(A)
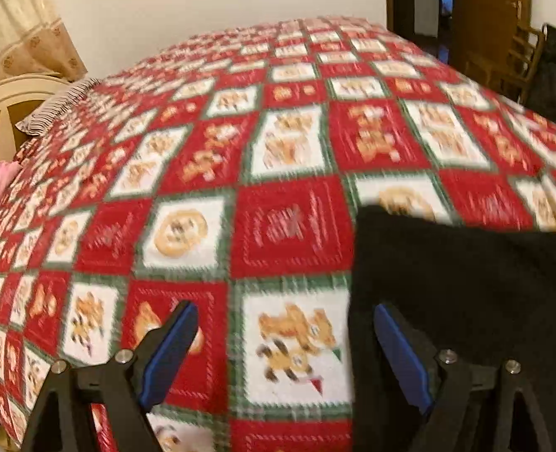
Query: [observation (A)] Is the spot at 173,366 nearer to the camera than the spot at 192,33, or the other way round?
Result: spot at 173,366
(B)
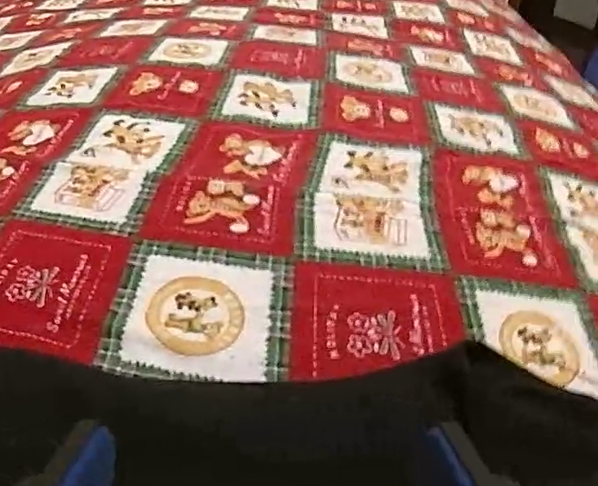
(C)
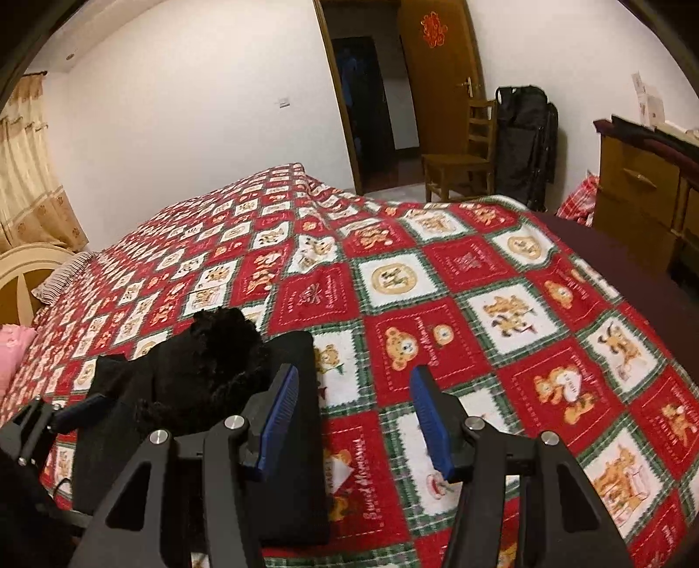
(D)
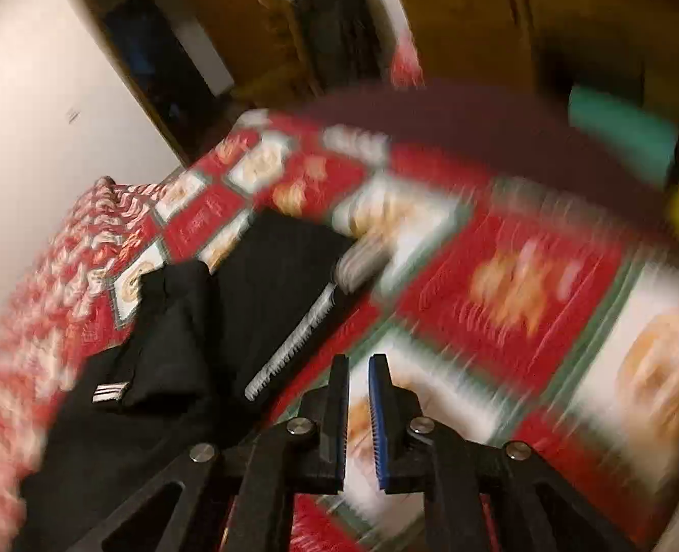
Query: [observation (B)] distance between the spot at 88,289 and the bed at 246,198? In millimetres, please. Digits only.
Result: 123
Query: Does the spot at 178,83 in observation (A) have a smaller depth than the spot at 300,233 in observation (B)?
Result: nope
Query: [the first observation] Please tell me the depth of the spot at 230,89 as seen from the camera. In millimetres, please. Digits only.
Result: 395
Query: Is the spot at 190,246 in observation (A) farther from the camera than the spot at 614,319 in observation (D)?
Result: yep
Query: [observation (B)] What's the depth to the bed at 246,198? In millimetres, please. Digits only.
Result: 332
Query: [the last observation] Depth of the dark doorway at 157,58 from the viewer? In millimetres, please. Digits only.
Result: 2442
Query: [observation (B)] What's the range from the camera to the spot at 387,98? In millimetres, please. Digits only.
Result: 464
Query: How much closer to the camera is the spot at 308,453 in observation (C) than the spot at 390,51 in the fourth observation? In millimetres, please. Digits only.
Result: 1074
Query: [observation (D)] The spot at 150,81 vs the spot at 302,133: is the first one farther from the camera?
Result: yep
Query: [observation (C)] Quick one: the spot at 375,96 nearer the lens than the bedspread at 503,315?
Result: nope
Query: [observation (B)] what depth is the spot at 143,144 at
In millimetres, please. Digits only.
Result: 371
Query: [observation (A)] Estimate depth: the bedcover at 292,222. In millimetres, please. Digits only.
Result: 204
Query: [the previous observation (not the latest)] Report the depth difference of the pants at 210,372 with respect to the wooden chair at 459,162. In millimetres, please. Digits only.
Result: -1257
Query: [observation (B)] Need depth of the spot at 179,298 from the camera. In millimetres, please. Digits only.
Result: 260
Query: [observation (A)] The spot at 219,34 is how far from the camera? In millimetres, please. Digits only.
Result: 981
